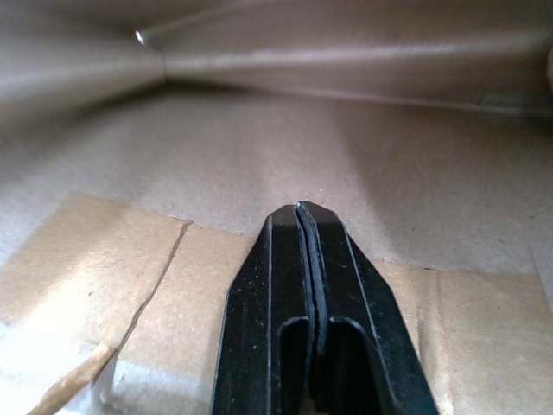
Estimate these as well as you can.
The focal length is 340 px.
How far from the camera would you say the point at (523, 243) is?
Around 0.10 m.
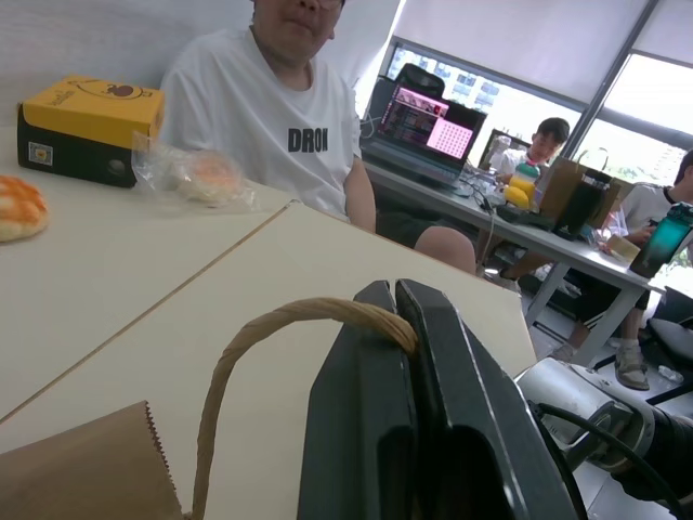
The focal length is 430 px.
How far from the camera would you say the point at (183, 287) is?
Around 0.43 m.
